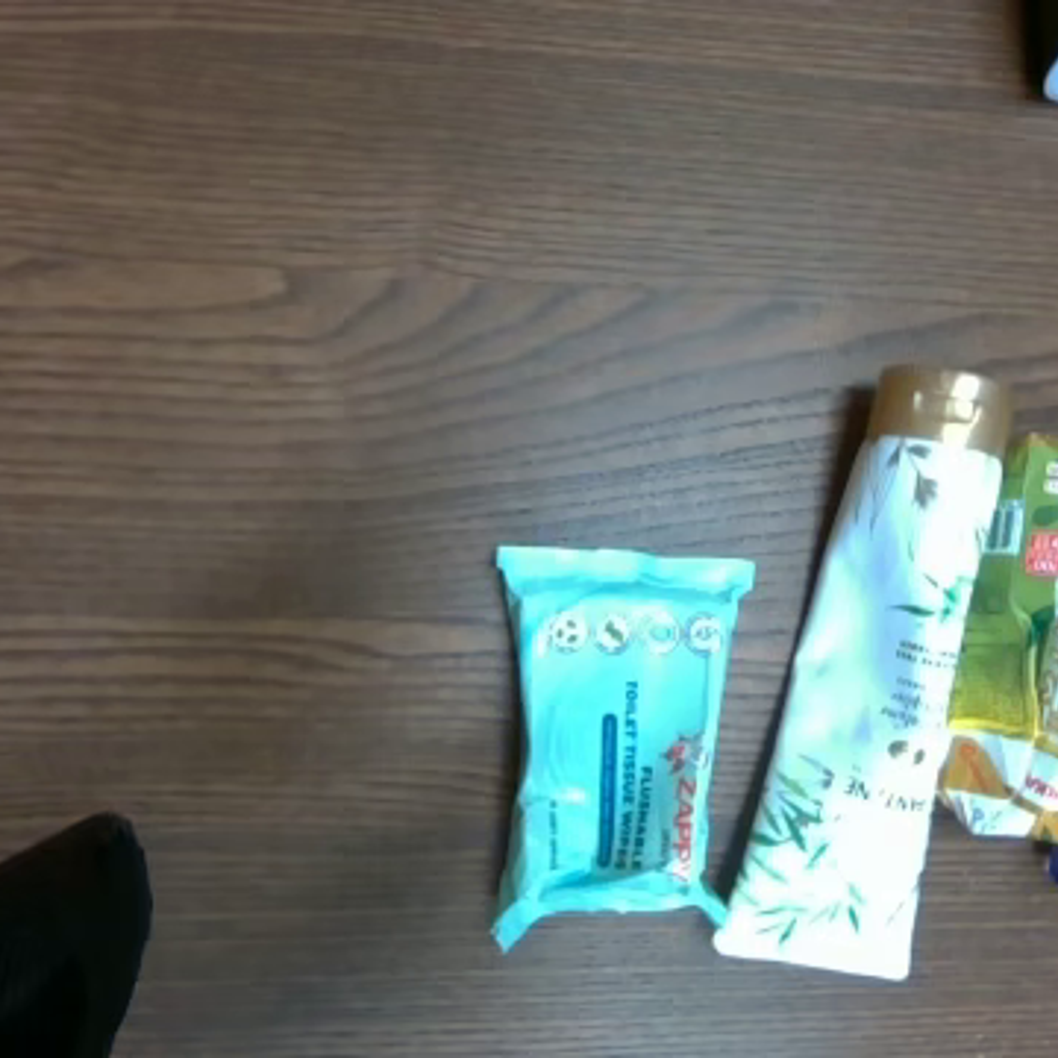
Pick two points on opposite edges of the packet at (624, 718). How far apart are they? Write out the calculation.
Actual size ≈ 11.6 cm
Opposite edges: (623, 910), (626, 554)
Apparent size = √((626 - 623)² + (910 - 554)²) = 356 px
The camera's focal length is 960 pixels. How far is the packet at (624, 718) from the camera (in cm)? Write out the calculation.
Depth = focal length · actual size / apparent size = 960 · 11.6 / 356 = 31.3 cm
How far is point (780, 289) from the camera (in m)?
0.361
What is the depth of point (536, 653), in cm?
31.3
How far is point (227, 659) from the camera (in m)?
0.321
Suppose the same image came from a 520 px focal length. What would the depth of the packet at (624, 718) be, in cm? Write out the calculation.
Depth = focal length · actual size / apparent size = 520 · 11.6 / 356 = 16.9 cm
